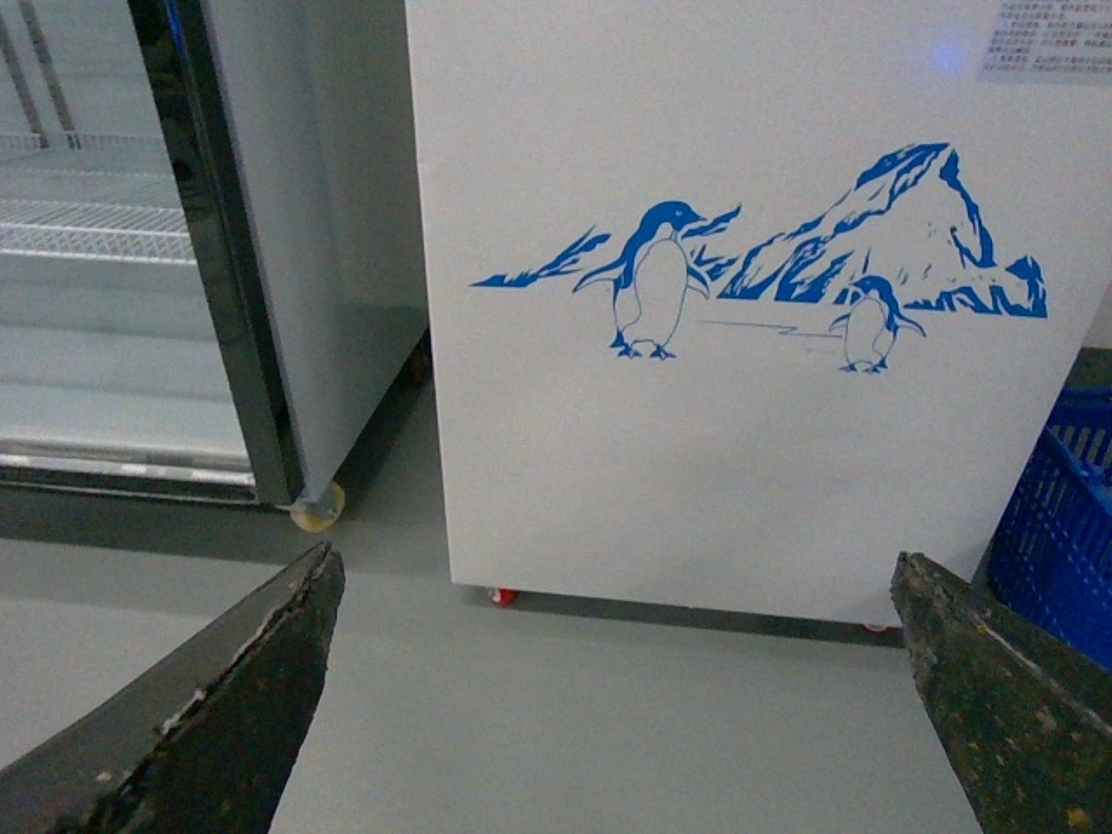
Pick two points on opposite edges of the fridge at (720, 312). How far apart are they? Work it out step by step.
Actual size ≈ 49.8 cm
Opposite edges: (431, 312), (1093, 312)
Size in the image = 1093 − 431 = 662 px
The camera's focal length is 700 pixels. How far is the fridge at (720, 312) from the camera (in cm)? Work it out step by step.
Depth = focal length × actual size / size in the image = 700 × 49.8 / 662 = 52.7 cm
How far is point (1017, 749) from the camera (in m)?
0.076
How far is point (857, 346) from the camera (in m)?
0.534
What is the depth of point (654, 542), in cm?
65.3
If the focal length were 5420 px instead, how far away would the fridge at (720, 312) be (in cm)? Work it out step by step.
Depth = focal length × actual size / size in the image = 5420 × 49.8 / 662 = 407.7 cm
